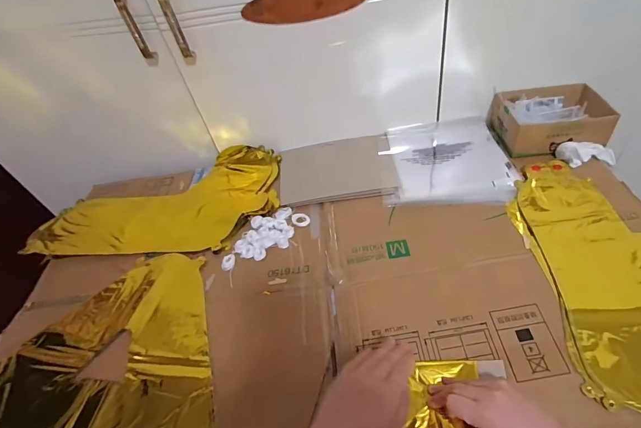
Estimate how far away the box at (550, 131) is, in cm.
70.6
